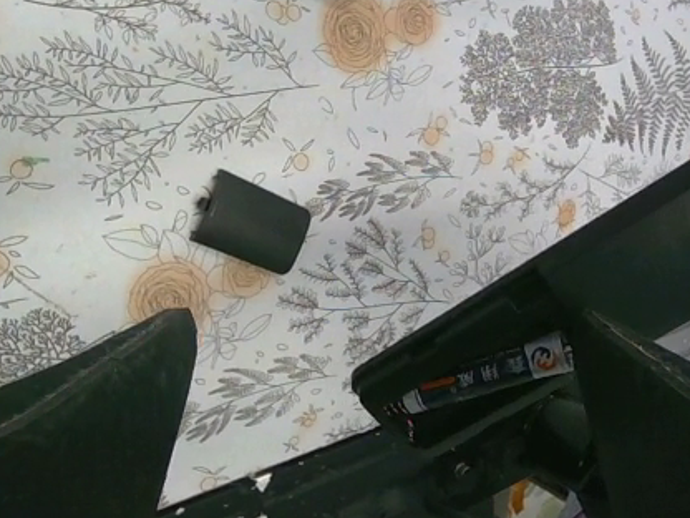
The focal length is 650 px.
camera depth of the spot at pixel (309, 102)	14 inches
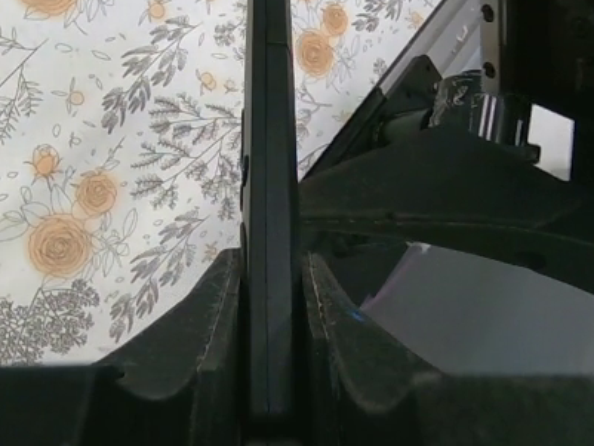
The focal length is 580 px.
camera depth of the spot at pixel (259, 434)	4 inches
